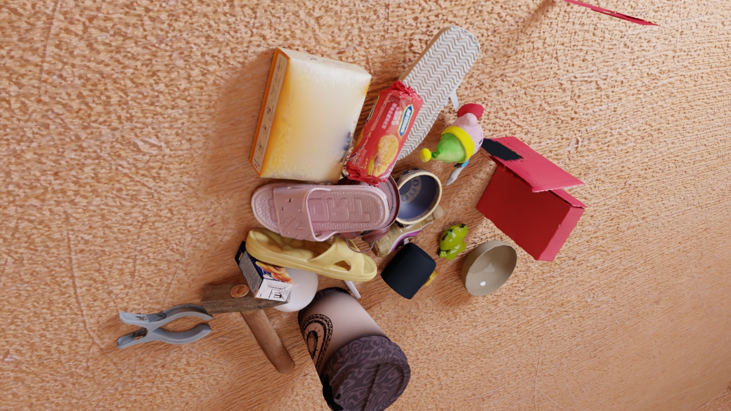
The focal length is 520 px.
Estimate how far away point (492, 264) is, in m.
1.233
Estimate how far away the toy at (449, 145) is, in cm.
98.0
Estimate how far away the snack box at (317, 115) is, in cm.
83.5
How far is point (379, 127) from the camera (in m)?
0.821
